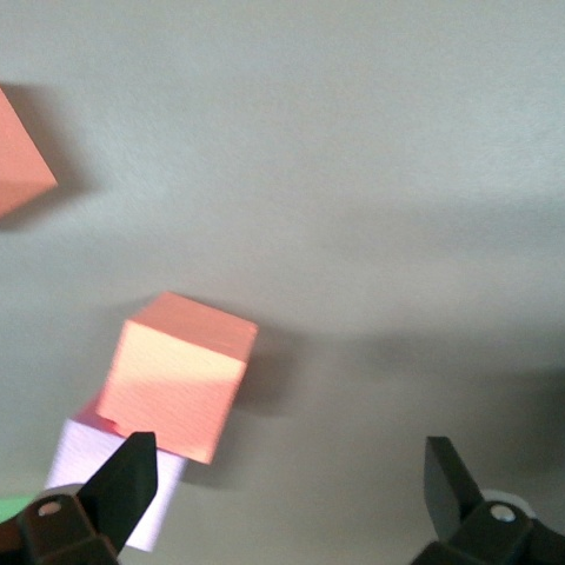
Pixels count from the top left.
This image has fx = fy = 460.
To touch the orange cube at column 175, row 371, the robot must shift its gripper 60 mm left, 16 mm up and 58 mm forward.
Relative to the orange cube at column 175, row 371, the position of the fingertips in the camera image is lower.
